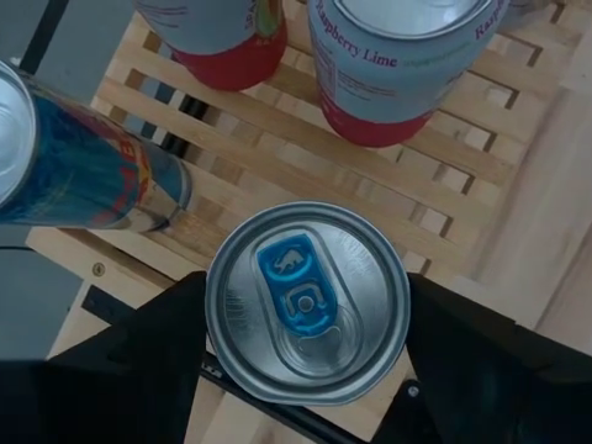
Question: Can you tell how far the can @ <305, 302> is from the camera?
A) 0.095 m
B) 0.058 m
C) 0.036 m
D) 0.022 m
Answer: A) 0.095 m

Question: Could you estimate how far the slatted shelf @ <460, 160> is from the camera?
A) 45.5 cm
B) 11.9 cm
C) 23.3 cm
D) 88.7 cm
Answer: C) 23.3 cm

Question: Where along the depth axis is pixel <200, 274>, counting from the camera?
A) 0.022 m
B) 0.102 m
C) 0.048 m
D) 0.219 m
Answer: B) 0.102 m

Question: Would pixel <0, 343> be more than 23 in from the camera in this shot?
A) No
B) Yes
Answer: B) Yes

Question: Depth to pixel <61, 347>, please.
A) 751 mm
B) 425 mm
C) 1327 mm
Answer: B) 425 mm

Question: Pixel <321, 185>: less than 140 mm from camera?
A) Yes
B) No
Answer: B) No

